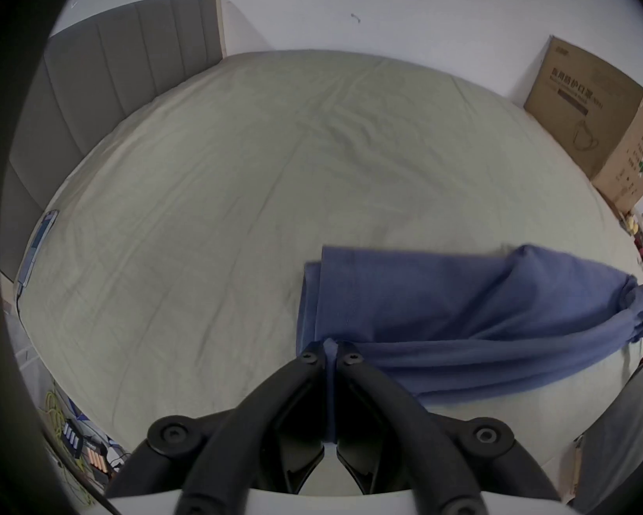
Measured from the camera, the surface at (260, 194) is 20.0 cm away.
The surface at (368, 405) and the surface at (357, 209) differ in depth, and the closer of them is the surface at (368, 405).
The real-world distance between the surface at (260, 194) and the surface at (357, 209) is approximately 9.2 cm.
Measured from the camera, the surface at (517, 230) is 19.2 cm away.
The nearer to the camera, of the surface at (436, 104) and the surface at (212, 344), is the surface at (212, 344).
distance from the surface at (212, 344) to the surface at (368, 405) is roughly 11.3 cm
